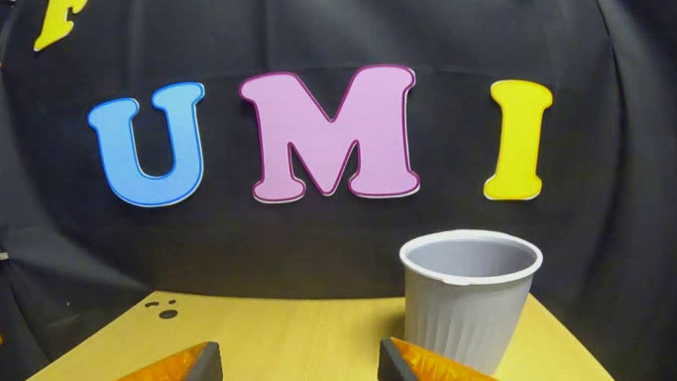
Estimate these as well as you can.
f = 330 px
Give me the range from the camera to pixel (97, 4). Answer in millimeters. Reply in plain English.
In this image, the depth of pixel (97, 4) is roughly 450 millimeters.
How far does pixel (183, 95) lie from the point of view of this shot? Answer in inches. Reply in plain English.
Pixel (183, 95) has a depth from the camera of 21.0 inches.
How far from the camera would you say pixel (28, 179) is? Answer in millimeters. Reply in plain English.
Pixel (28, 179) lies at roughly 530 millimeters from the camera.
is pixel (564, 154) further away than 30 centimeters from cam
Yes
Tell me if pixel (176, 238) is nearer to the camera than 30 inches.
Yes
